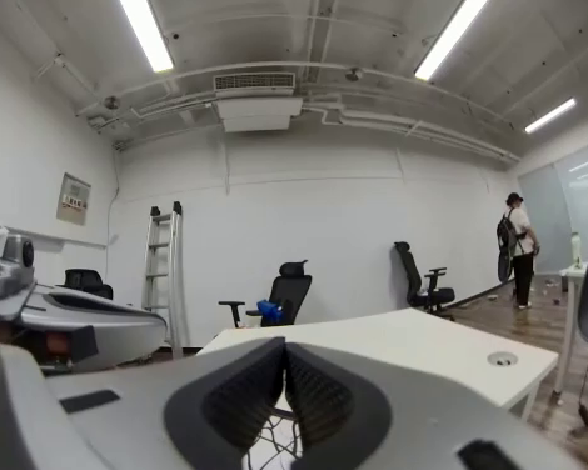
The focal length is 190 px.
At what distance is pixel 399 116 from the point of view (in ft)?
7.215

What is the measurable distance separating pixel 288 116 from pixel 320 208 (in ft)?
4.185

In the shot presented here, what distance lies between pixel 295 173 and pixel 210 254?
1.566 metres

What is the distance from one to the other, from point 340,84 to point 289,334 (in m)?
2.948

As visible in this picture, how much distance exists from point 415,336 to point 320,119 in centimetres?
318.2

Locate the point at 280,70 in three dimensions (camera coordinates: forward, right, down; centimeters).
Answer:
(187.9, -13.8, -199.6)

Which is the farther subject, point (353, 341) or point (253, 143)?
point (253, 143)

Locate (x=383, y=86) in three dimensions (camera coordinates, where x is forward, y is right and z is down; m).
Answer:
(2.356, 1.389, -2.290)

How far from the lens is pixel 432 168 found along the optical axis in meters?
2.845

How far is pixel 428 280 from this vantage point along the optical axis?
2369mm

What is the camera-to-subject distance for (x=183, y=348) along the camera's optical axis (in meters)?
1.942

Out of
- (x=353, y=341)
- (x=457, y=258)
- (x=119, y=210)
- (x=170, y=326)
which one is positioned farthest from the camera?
(x=457, y=258)

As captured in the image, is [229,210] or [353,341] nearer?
[353,341]

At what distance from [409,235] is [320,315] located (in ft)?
5.645

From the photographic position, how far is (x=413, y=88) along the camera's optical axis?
7.709 feet

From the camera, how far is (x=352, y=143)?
9.058 feet

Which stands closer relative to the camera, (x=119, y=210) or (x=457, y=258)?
(x=119, y=210)

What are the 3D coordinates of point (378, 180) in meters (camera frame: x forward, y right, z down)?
(2.671, 1.268, -0.822)

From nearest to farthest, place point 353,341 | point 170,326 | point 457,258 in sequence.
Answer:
point 353,341
point 170,326
point 457,258

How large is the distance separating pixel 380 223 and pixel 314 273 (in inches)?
46.60

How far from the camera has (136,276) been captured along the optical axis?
6.615ft

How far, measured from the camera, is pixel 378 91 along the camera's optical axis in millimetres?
2272

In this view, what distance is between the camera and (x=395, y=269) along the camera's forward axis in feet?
7.941
